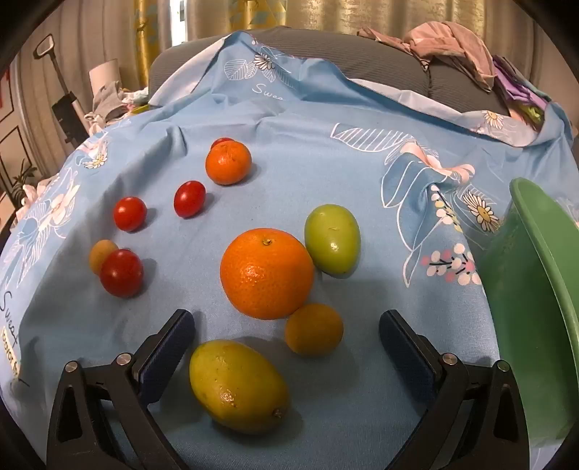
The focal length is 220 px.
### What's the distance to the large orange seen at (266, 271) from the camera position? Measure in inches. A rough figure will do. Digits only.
4

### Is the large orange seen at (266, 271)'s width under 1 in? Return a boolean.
false

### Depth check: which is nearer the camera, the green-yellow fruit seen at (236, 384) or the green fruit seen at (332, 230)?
green-yellow fruit

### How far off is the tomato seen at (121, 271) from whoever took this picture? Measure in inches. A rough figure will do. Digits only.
4

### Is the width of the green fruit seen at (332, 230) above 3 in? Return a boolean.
false

